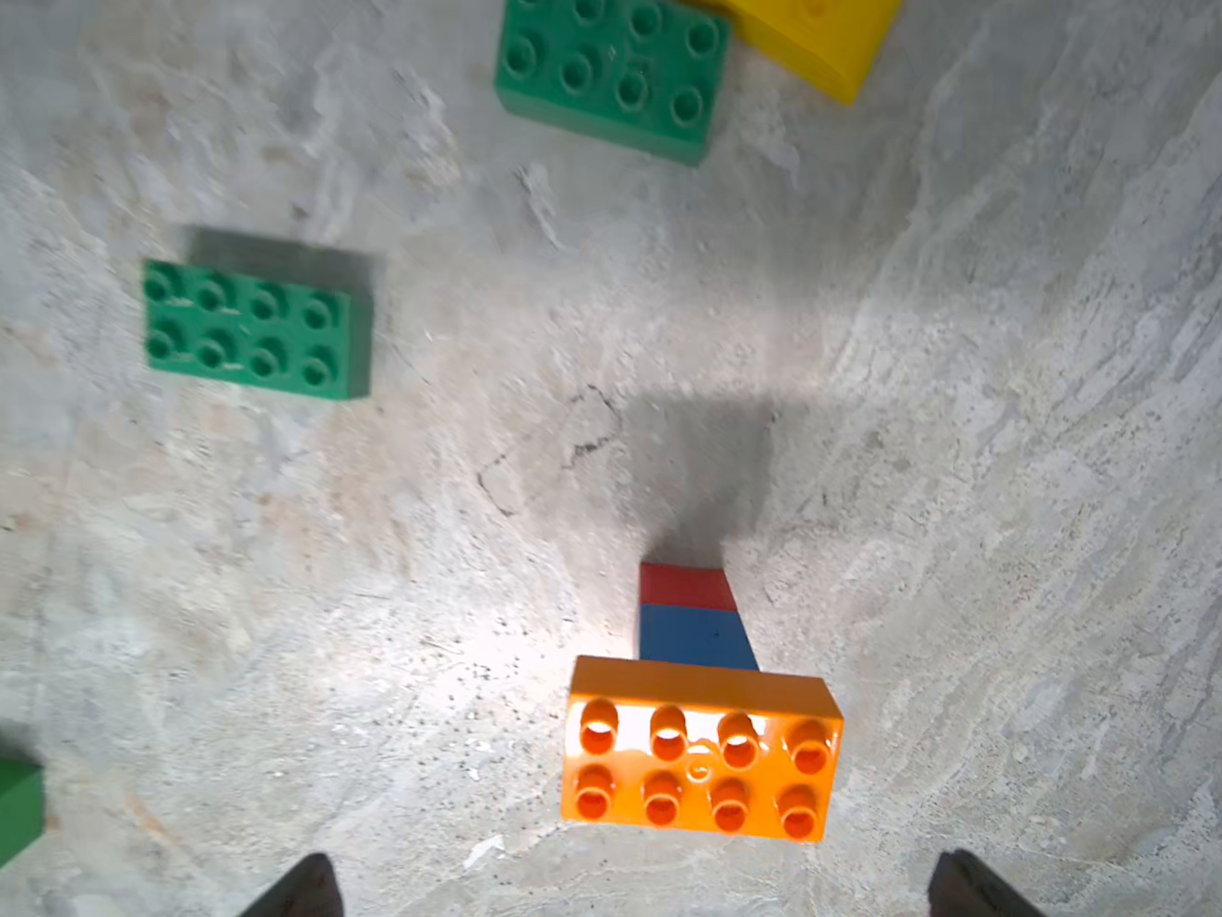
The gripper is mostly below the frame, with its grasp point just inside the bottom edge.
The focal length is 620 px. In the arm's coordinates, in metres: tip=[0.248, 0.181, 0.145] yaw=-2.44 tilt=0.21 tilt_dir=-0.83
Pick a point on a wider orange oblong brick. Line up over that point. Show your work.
Wider orange oblong brick: at (686, 717)
Spot straight below the gripper: (630, 718)
Offset right in the image ≈ 0.013 m
Offset up in the image ≈ 0.001 m
Image right, in the arm's axes = (cos(yaw), sin(yaw)) = (cos(-2.44), sin(-2.44)) = (-0.764, -0.645)
Image up, in the arm's axes = (-sin(yaw), cos(yaw)) = (0.645, -0.764)
Move = offset right × image right + offset up × image up = 0.013 × (-0.764, -0.645) + 0.001 × (0.645, -0.764) = (-0.009, -0.009) m
Target = tip + move = (0.248, 0.181) + (-0.009, -0.009) = (0.239, 0.172) m
Distance to move = √((-0.009)² + (-0.009)²) = 0.013 m
Lined up before the move (within 0.02 m)? 0.013 < 0.02, so yes
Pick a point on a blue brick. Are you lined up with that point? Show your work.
Blue brick: at (686, 636)
Spot straight below the gripper: (630, 718)
Offset right in the image ≈ 0.015 m
Offset up in the image ≈ 0.003 m
Image right, in the arm's axes = (cos(yaw), sin(yaw)) = (cos(-2.44), sin(-2.44)) = (-0.764, -0.645)
Image up, in the arm's axes = (-sin(yaw), cos(yaw)) = (0.645, -0.764)
Move = offset right × image right + offset up × image up = 0.015 × (-0.764, -0.645) + 0.003 × (0.645, -0.764) = (-0.010, -0.012) m
Target = tip + move = (0.248, 0.181) + (-0.010, -0.012) = (0.238, 0.169) m
Distance to move = √((-0.010)² + (-0.012)²) = 0.016 m
Lined up (within 0.02 m)? 0.016 < 0.02, so yes
